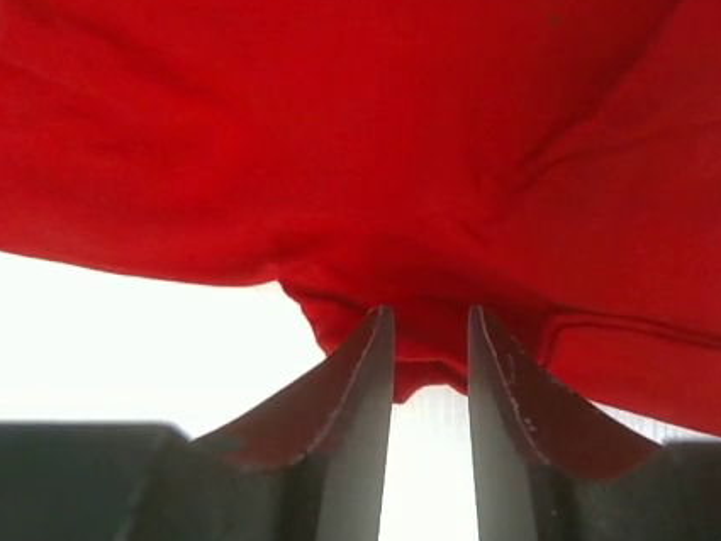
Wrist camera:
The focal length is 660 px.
The camera sees the spot at <307, 0> at a depth of 22.8 centimetres.
The spot at <625, 268> and the spot at <460, 480> are 14.7 centimetres apart.
The spot at <460, 480> lies at roughly 31.3 centimetres from the camera.
The depth of the spot at <9, 251> is 36.2 centimetres.
Measured from the camera, the spot at <100, 223> is 32.0 centimetres away.
Of the spot at <297, 289> and the spot at <716, 206>, the one with the larger depth is the spot at <297, 289>.
From where the picture was taken, the spot at <625, 268> is about 21.3 centimetres away.
